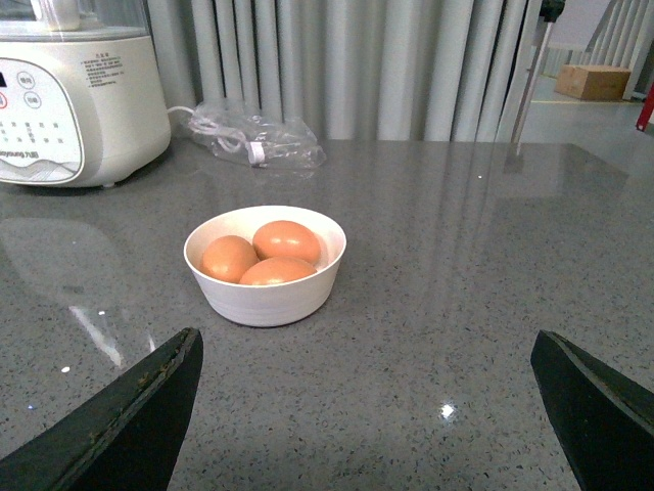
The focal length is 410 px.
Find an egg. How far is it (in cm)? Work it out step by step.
Pixel: (288, 241)
Endpoints: (254, 237), (321, 245)
Apparent size = sqrt((321 - 254)**2 + (245 - 237)**2) = 67 px
Actual size ~ 5.6 cm
Distance = focal length * actual size / apparent size = 410 * 5.6 / 67 = 34.3 cm
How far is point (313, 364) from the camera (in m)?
0.26
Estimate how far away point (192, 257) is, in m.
0.30
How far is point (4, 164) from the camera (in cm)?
45.7
